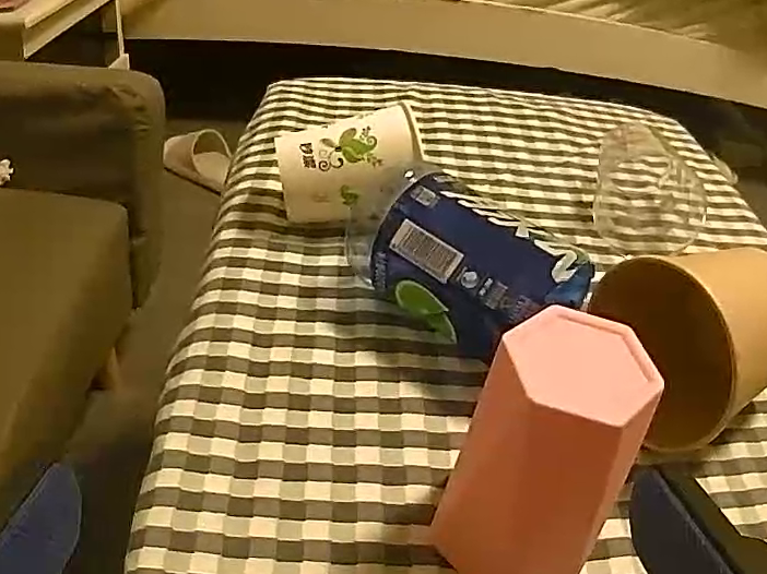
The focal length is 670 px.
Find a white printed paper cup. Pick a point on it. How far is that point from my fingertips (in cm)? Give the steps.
Where the fingertips would meet: pixel (352, 449), depth: about 13.1 cm
White printed paper cup: pixel (344, 159), depth: about 37.2 cm
Ahead = object depth - fingertip depth = 37.2 - 13.1 = 24.1 cm
Right of the fingertips: about -0.5 cm
Down from the fingertips: about -9.9 cm
Total distance = sqrt(ahead^2 + right^2 + down^2) = sqrt(24.1^2 + (-0.5)^2 + (-9.9)^2) = 26.1 cm
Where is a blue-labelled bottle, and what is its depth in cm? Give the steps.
Position in the image: (471, 263)
Opposite edges: (438, 338), (509, 217)
Size in pixels = sqrt((509 - 438)^2 + (338 - 217)^2) = 140 px
Actual size: about 6.7 cm
Depth = focal length * actual size / size in pixels = 670 * 6.7 / 140 = 32.1 cm
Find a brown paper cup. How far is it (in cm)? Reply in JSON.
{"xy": [706, 341], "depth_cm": 32.2}
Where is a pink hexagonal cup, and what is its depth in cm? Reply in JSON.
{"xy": [542, 447], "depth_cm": 18.6}
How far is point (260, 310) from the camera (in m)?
0.34
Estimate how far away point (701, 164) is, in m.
0.53
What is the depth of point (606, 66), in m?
1.43
